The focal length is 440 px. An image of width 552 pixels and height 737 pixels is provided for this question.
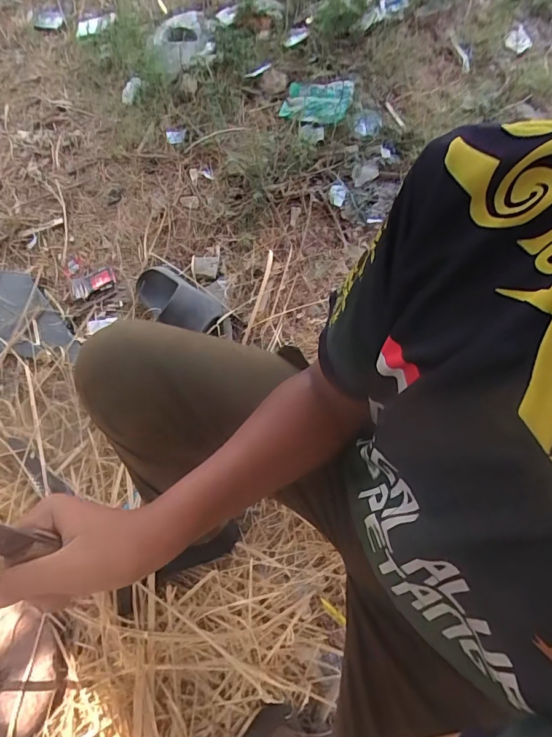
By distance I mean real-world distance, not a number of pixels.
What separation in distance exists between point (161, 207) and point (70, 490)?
0.656 m

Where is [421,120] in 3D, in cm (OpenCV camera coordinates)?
(33.7, -57.5, 102.1)

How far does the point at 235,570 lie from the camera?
778 millimetres

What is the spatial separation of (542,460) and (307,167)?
953mm

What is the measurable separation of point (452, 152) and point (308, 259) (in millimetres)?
722

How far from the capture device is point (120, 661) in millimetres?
684

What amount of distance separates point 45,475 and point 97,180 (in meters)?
0.710

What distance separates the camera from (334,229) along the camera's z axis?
0.965 m

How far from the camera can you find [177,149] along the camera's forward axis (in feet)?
3.527

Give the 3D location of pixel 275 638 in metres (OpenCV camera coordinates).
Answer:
(-0.001, 0.448, 0.732)

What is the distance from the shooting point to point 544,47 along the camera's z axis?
1.043 meters

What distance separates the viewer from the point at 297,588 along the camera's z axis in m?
0.731

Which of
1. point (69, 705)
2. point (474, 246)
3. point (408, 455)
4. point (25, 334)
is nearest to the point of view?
point (474, 246)

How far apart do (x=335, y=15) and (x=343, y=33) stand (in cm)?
6.4

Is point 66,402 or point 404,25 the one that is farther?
point 404,25

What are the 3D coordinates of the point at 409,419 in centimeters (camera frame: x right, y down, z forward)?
(8.5, 3.2, 28.0)

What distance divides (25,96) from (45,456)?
98.6 cm

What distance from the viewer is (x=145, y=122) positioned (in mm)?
1092

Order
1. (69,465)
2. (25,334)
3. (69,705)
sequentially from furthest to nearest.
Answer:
(25,334), (69,465), (69,705)

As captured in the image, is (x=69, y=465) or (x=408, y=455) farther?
(x=69, y=465)

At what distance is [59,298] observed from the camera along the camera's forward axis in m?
1.007

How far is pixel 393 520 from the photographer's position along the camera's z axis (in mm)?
332

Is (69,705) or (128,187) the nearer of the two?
(69,705)
